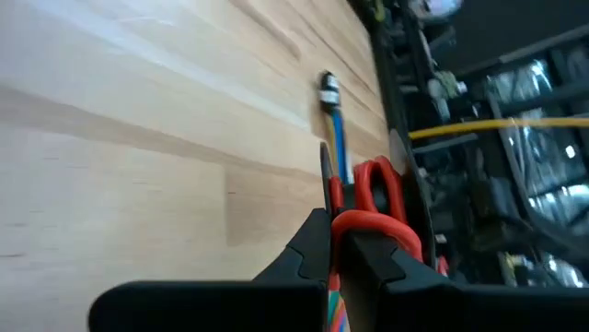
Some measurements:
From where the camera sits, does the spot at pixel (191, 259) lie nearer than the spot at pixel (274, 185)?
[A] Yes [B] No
[A]
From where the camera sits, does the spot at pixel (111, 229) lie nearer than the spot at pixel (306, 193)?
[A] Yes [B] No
[A]
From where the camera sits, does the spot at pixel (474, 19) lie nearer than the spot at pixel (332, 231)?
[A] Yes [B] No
[B]
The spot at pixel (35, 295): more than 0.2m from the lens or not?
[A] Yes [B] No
[B]
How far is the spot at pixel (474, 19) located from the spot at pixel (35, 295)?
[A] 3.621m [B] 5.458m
[A]
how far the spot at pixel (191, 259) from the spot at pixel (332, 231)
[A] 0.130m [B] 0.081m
[B]
